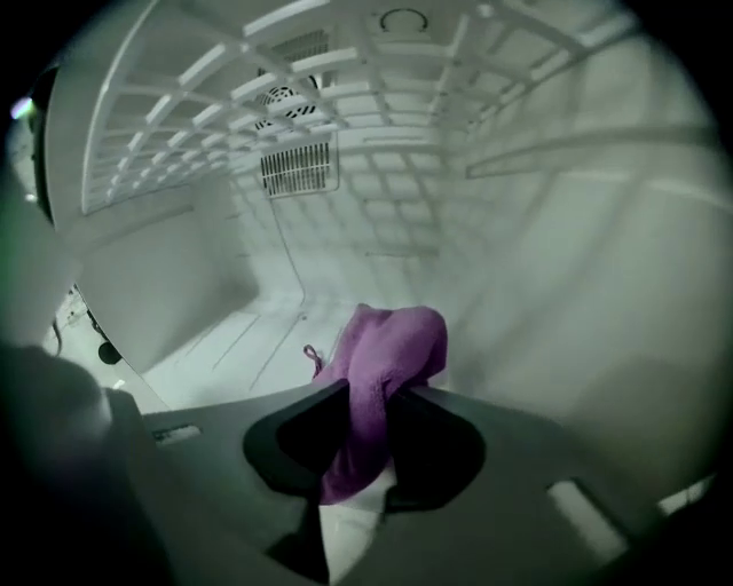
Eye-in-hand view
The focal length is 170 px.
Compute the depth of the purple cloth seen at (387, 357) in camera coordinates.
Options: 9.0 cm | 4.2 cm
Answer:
9.0 cm
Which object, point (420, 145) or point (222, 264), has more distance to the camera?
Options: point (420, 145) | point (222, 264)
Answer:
point (222, 264)
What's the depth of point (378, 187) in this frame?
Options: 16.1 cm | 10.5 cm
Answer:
16.1 cm
